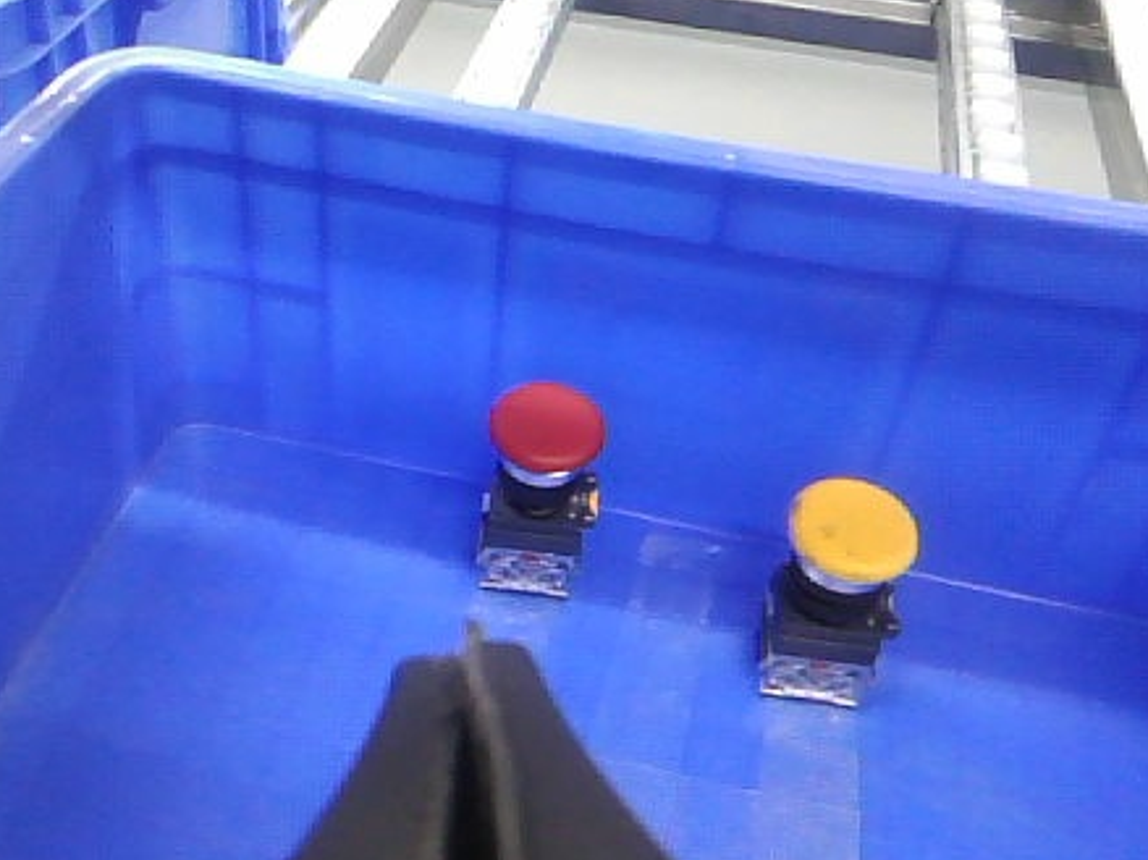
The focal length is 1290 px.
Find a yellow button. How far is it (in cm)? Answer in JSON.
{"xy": [847, 528], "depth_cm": 39.7}
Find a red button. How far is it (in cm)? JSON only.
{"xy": [546, 428], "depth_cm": 42.5}
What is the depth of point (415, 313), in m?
0.46
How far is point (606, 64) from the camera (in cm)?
95.8
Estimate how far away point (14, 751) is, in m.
0.41
